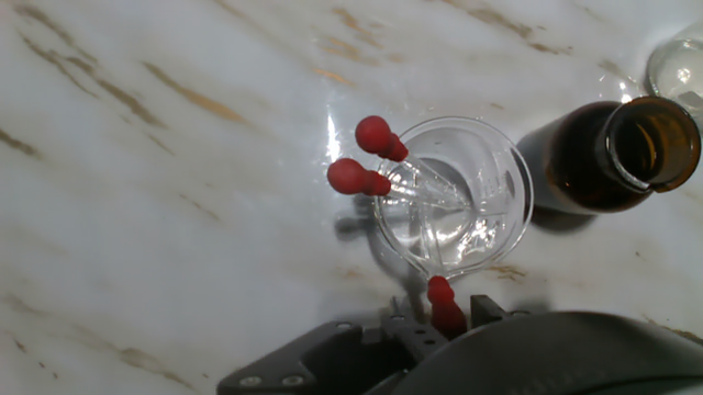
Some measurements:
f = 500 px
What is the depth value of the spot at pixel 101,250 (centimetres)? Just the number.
30.2
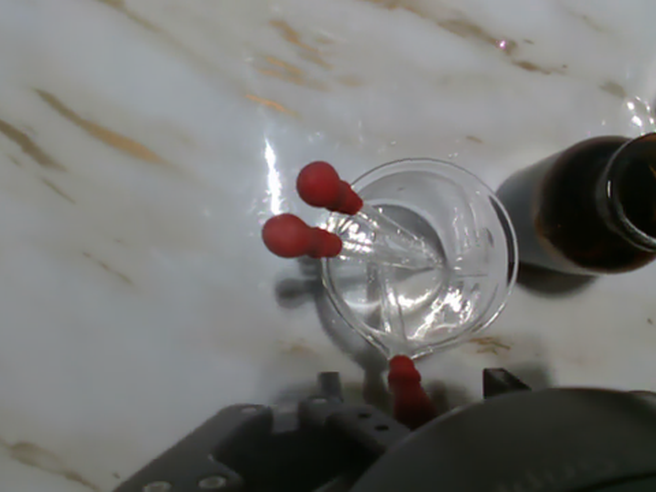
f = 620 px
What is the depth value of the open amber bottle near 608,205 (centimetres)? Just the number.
21.8
